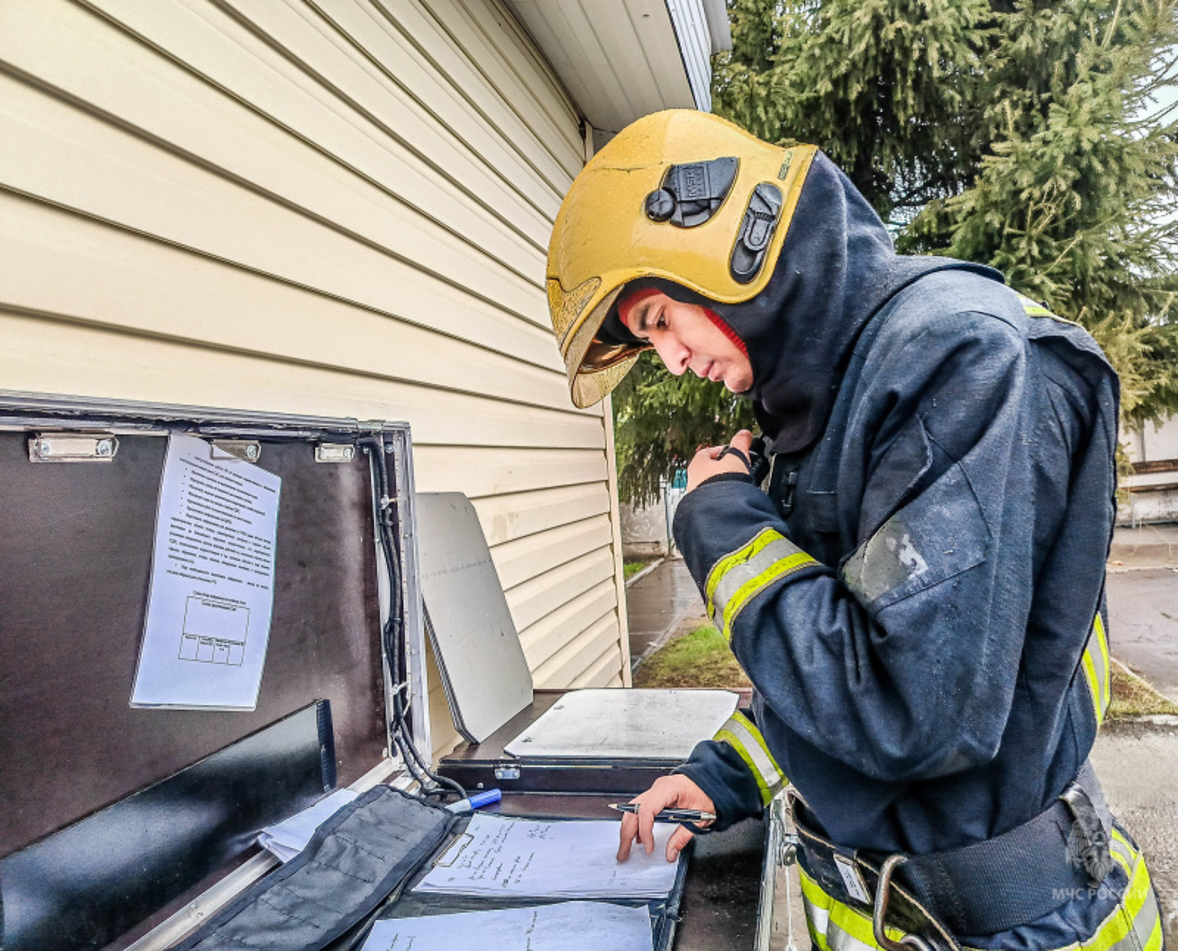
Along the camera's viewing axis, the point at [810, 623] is 90 cm out.
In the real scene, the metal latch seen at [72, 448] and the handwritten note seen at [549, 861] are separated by 65 cm, point to point.
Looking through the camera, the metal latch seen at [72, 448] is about 90 cm away.
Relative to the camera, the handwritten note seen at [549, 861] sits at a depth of 111 cm.
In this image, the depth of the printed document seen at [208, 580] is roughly 105 cm.
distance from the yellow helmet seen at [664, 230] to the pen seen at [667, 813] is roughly 66 cm
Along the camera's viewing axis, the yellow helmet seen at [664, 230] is 104 cm out.
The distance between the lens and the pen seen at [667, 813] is 115 cm.
